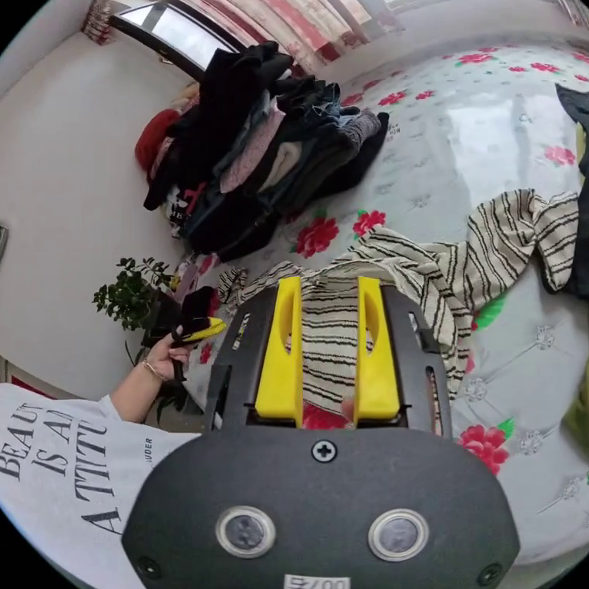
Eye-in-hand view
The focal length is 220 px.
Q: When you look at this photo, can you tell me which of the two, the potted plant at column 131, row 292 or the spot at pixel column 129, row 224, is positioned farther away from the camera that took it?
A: I'd go with the spot at pixel column 129, row 224.
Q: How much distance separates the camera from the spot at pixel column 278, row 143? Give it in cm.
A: I'd say 43.6cm.
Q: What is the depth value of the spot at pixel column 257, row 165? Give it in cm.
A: Roughly 49.7cm.
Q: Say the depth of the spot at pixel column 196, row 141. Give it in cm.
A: 43.9cm, roughly.
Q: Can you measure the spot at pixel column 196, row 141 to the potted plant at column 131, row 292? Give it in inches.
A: My estimate is 31.9in.
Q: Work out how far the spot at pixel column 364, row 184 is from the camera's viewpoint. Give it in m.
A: Roughly 0.504m.
